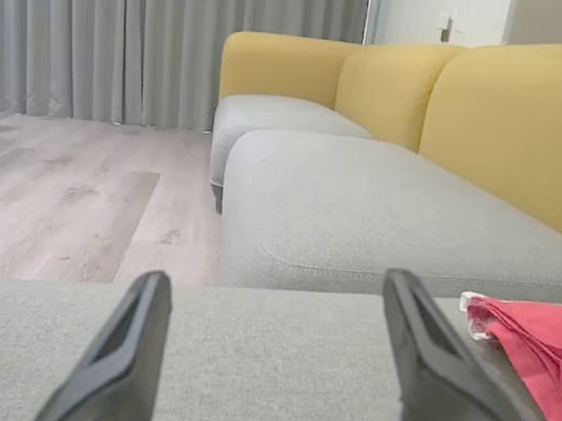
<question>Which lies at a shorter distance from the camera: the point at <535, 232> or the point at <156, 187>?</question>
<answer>point at <535, 232></answer>
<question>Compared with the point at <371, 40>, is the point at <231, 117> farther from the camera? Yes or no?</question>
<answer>no</answer>
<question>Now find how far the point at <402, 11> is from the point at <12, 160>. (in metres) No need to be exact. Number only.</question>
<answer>2.1</answer>
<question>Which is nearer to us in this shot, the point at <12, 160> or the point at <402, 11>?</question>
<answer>point at <12, 160></answer>
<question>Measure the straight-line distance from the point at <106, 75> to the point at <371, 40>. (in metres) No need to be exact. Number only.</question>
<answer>1.7</answer>
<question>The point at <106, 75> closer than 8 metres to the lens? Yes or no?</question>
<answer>yes</answer>
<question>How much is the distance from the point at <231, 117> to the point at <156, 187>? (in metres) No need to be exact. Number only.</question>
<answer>0.4</answer>
